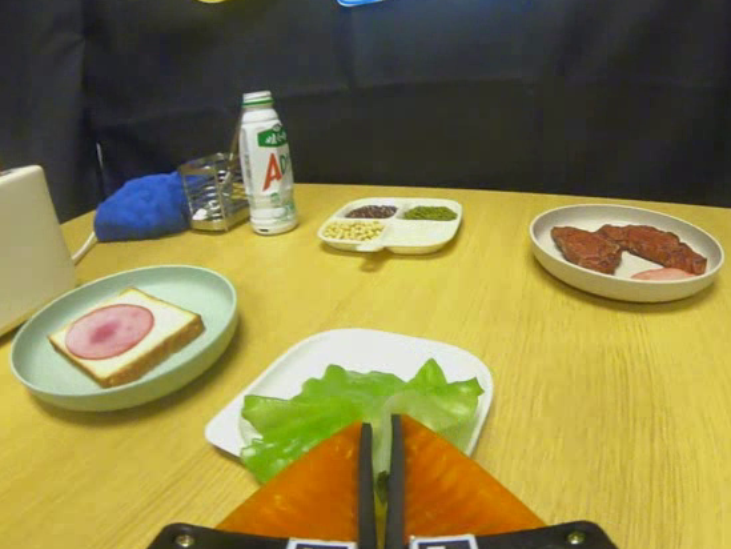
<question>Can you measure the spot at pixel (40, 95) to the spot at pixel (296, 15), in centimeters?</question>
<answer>about 76.7 centimeters</answer>
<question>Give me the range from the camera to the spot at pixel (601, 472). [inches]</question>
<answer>about 7.0 inches</answer>
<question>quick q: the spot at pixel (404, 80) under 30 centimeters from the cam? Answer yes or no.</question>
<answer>no</answer>
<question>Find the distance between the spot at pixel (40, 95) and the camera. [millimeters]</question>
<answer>about 837 millimeters</answer>
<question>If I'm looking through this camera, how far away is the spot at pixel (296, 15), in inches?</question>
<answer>about 27.3 inches</answer>
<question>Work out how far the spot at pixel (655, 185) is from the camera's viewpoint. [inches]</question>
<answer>about 22.2 inches</answer>
